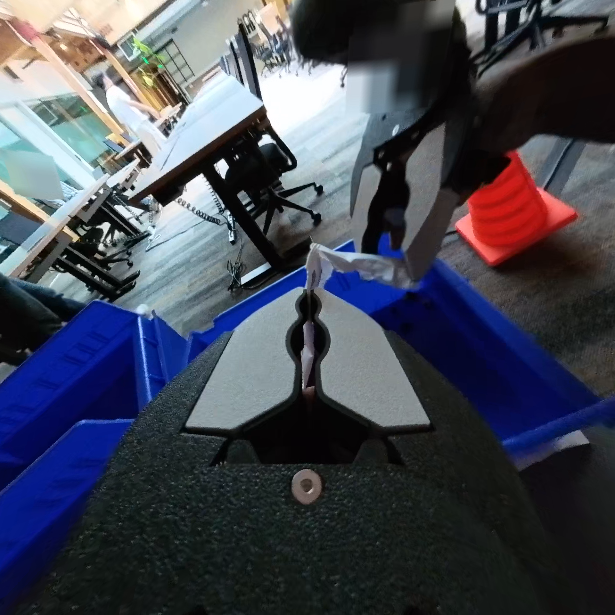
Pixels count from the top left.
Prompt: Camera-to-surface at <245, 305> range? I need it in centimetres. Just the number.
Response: 30

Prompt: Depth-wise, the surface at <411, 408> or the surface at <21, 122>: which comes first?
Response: surface at <411, 408>

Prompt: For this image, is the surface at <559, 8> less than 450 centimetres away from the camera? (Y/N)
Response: Y

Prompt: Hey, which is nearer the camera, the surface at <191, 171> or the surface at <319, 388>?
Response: surface at <319, 388>

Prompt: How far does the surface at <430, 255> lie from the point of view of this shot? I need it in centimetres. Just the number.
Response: 16

